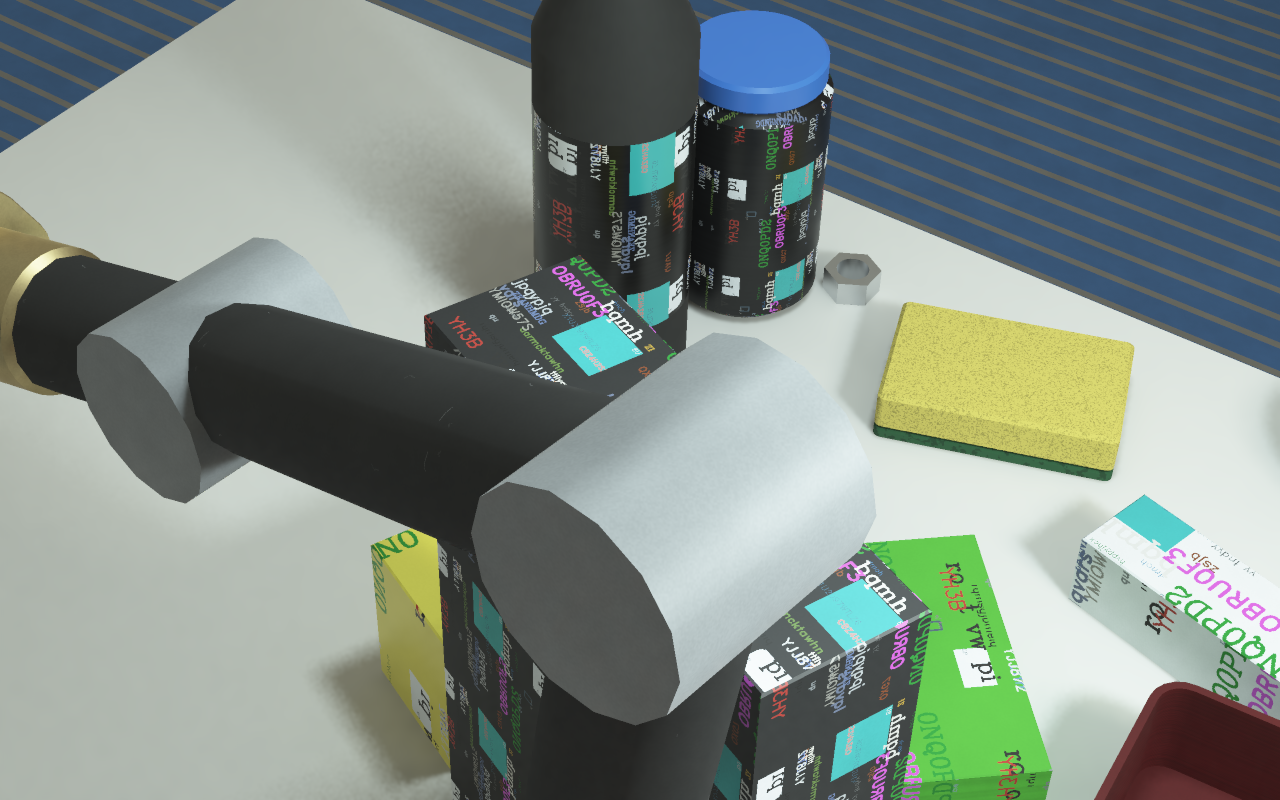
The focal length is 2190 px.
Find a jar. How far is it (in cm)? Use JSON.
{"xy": [758, 162], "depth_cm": 104.7}
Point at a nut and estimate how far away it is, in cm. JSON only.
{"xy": [851, 279], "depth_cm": 112.4}
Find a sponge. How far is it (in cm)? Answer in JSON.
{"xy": [1005, 390], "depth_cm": 104.4}
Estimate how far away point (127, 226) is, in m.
1.165
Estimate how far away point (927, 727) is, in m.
0.833
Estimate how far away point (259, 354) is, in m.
0.613
